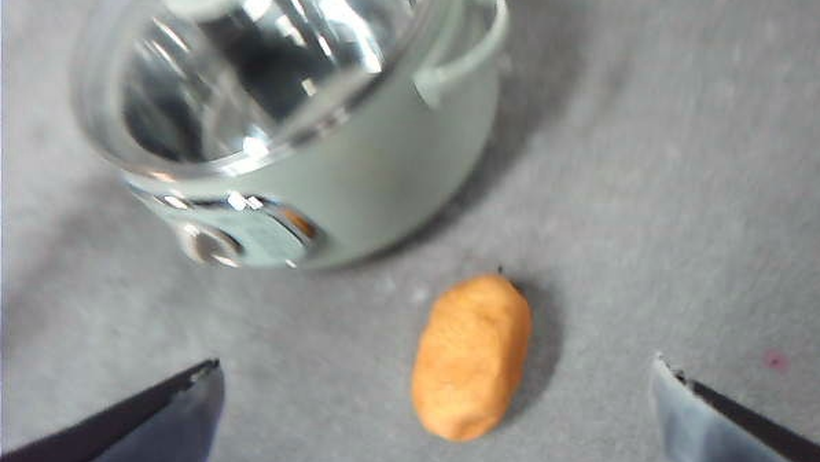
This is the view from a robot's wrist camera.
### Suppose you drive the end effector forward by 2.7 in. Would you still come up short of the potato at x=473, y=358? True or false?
True

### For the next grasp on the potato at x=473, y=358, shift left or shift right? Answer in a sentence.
To line up with the potato at x=473, y=358, the gripper must shift right.

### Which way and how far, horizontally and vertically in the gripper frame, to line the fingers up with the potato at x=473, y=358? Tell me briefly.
Go 0.5 in to the right and 3.5 in down.

